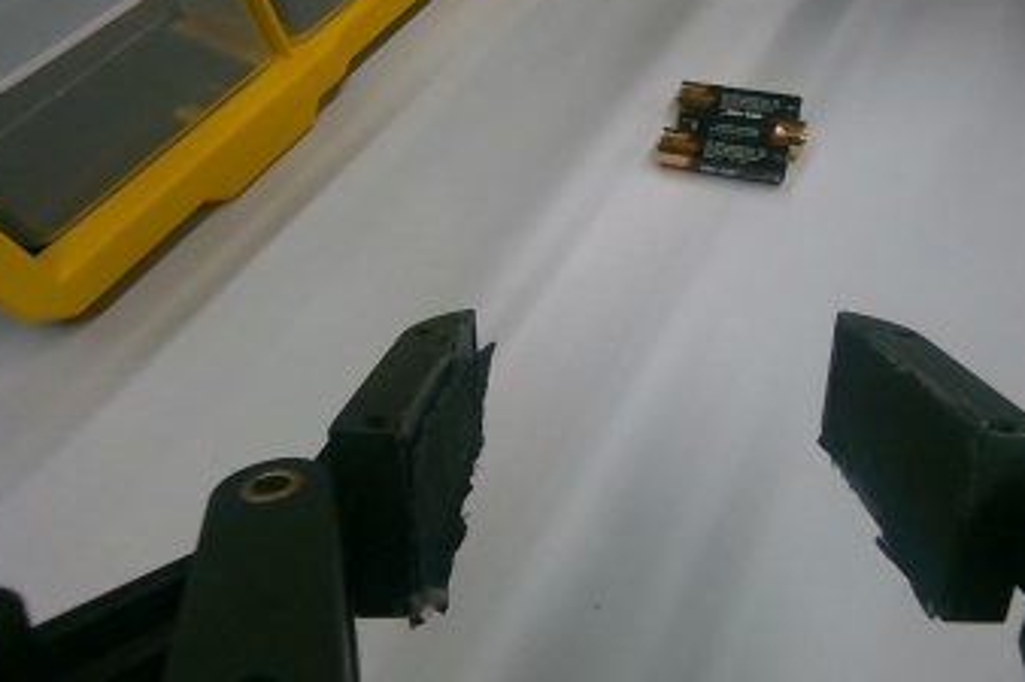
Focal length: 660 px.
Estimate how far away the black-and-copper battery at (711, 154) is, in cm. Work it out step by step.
Actual span ≈ 5.0 cm
Edge pixels: (658, 145), (787, 167)
Span in the image = sqrt((787 - 658)^2 + (167 - 145)^2) = 131 px
Depth = focal length * actual span / span in the image = 660 * 5.0 / 131 = 25.2 cm
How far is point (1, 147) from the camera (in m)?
0.196
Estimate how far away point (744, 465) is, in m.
0.199
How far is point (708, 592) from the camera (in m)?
0.180
